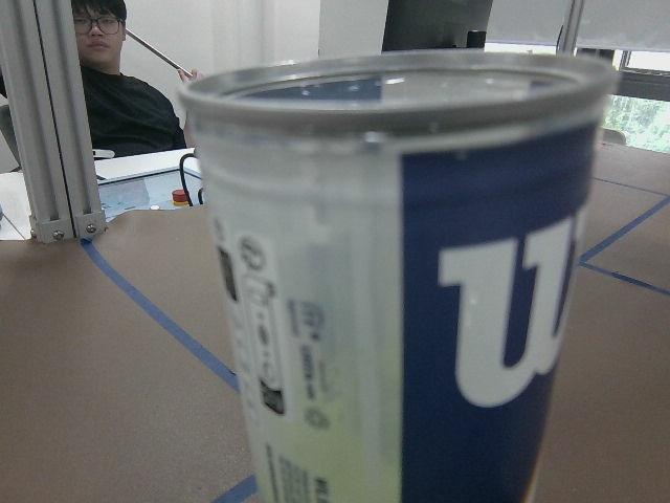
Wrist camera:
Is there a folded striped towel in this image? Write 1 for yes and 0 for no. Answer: 0
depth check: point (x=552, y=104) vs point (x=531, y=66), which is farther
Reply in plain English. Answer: It's point (x=531, y=66).
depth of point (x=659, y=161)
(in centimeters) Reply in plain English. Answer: Roughly 102.8 centimeters.
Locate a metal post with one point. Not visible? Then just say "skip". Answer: (x=53, y=116)
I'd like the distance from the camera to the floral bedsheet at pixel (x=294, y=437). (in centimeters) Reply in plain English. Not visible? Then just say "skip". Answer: skip
